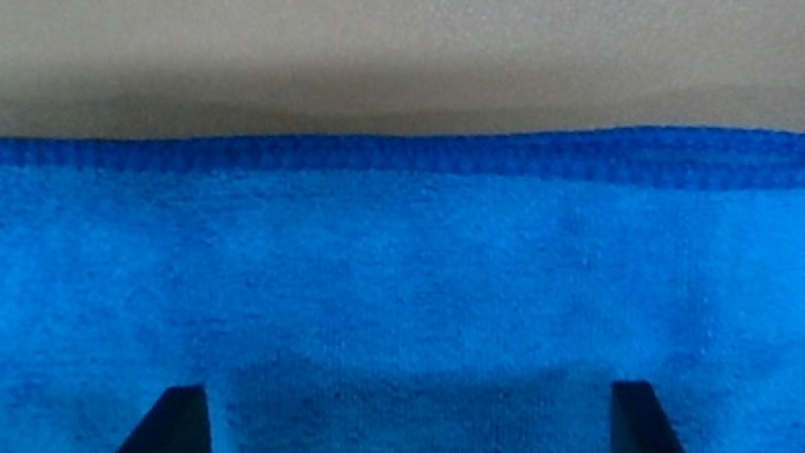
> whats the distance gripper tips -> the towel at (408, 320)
2.5 centimeters.
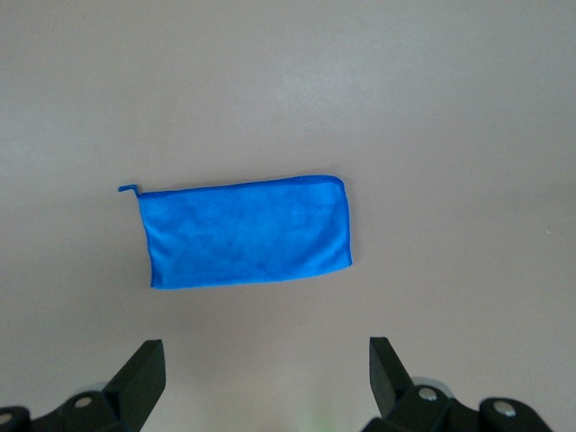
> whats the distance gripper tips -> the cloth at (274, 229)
34.1 centimeters.
